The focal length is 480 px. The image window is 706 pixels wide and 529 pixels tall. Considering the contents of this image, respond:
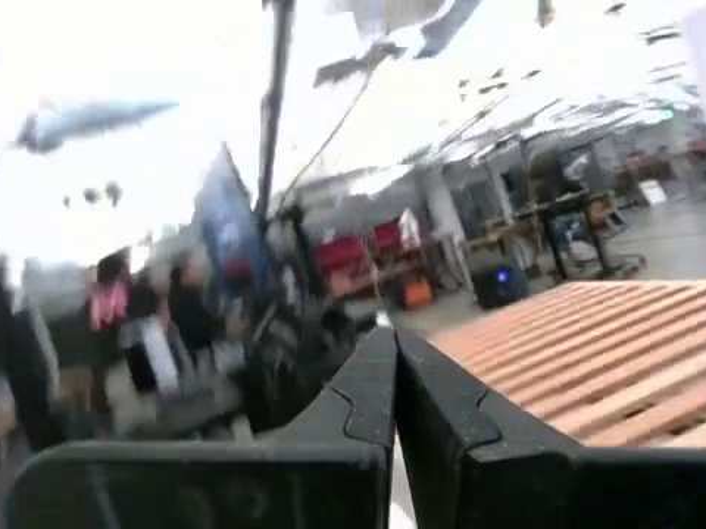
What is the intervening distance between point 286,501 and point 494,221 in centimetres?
485.3

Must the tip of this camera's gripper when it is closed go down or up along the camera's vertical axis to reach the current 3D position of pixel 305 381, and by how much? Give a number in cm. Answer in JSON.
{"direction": "down", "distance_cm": 13.4}

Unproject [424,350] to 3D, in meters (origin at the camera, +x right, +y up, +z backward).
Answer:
(0.014, -0.017, -0.092)

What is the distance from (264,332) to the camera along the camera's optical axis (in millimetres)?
603

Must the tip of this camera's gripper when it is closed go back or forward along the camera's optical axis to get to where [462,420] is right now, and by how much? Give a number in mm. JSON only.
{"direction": "back", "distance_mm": 44}

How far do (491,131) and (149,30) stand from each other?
3.153m

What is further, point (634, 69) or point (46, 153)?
point (634, 69)

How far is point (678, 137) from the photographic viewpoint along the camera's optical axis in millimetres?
4638

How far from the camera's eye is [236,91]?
359.6 cm

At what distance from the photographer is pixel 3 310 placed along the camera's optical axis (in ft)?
2.395

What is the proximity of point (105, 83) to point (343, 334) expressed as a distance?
3.310 metres

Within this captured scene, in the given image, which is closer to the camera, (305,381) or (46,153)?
(305,381)

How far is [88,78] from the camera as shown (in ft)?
10.360

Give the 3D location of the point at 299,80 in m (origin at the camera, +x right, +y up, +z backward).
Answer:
(-0.426, 1.465, -3.763)

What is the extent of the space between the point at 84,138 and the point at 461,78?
10.412 ft

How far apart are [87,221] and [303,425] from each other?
369.4 cm

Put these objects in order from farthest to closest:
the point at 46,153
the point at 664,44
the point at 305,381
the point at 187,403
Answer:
the point at 664,44 > the point at 46,153 > the point at 187,403 > the point at 305,381

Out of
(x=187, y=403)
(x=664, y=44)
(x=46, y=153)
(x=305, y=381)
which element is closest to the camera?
(x=305, y=381)

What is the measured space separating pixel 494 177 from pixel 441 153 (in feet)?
1.897

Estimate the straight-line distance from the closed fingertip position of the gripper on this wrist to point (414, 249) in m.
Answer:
4.479

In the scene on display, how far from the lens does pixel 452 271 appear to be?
4569 millimetres

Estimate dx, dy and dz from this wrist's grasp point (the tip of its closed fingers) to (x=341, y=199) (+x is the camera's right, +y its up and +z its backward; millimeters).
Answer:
(-113, 629, -4336)

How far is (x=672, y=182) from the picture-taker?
4645mm

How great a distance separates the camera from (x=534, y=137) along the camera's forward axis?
4747mm

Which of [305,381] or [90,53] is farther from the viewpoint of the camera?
[90,53]

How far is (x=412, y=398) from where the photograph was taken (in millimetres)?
83

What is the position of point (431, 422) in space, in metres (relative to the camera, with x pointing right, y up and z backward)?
(0.012, -0.024, -0.072)
